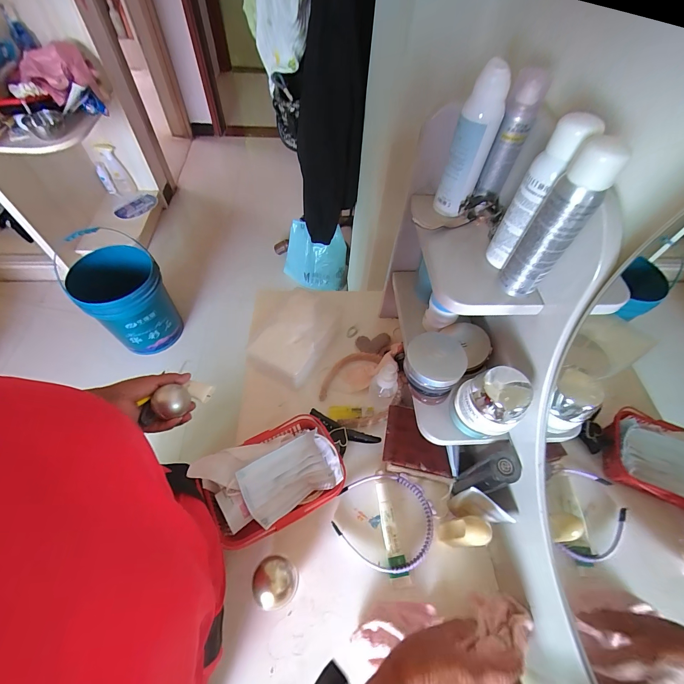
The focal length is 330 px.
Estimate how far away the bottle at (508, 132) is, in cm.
37.7
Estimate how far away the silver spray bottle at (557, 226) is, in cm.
30.1
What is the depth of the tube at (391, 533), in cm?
49.0
